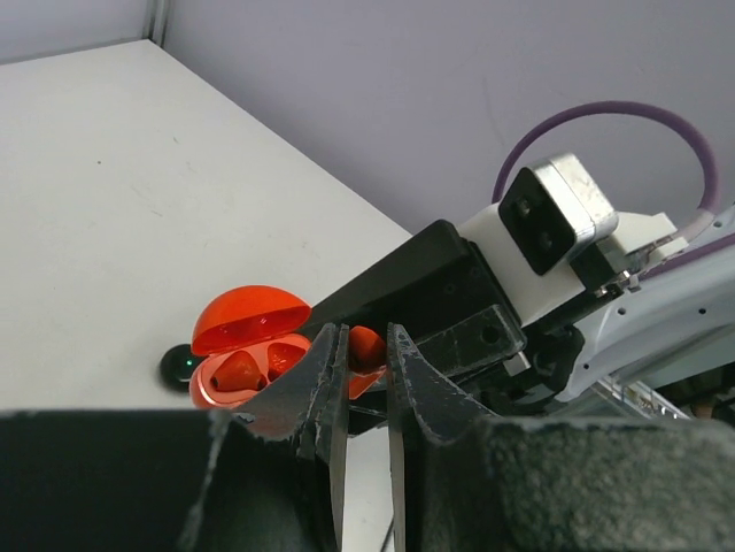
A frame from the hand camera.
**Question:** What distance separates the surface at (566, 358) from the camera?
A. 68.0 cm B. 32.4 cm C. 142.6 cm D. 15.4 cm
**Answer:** B

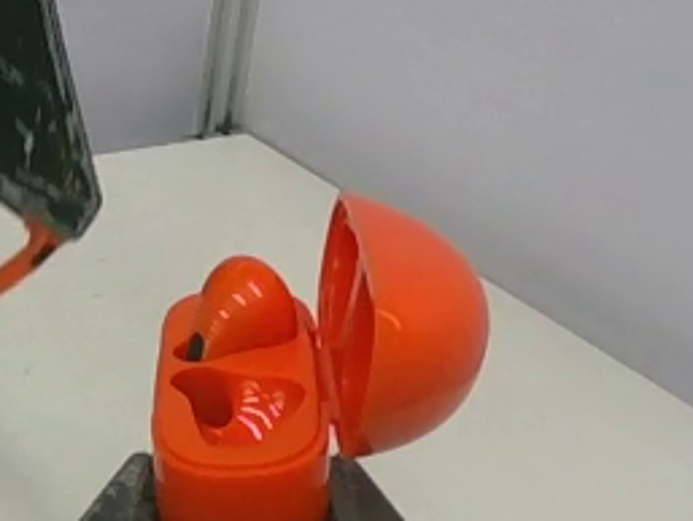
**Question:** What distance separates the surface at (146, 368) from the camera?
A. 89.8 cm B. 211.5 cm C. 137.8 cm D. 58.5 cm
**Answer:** D

